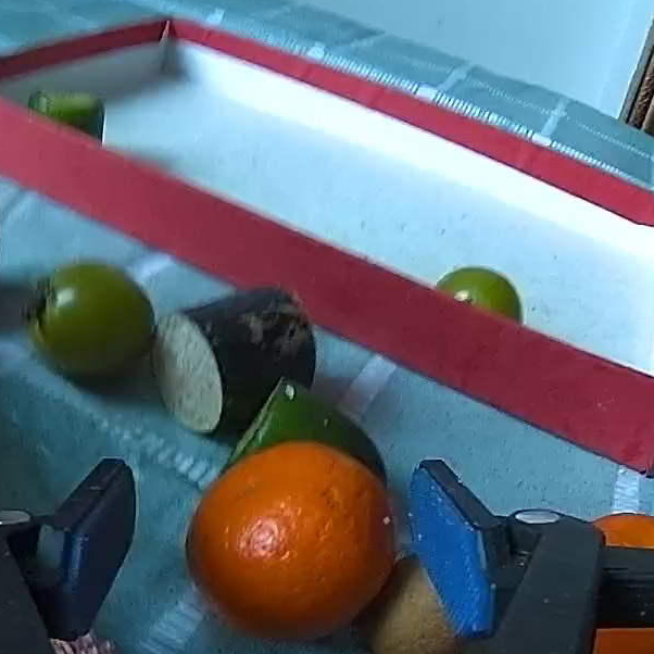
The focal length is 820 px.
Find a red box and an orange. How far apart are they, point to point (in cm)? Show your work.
Red box: pixel (277, 146), depth ~ 39.9 cm
Orange: pixel (289, 548), depth ~ 14.8 cm
Offset across the image ~ 11.9 cm
Depth offset = 39.9 - 14.8 = 25.1 cm
Total distance = sqrt(offset across the image**2 + depth offset**2) = sqrt(11.9**2 + 25.1**2) = 27.8 cm
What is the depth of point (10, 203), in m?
0.302
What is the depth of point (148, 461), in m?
0.203
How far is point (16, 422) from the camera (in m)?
0.204
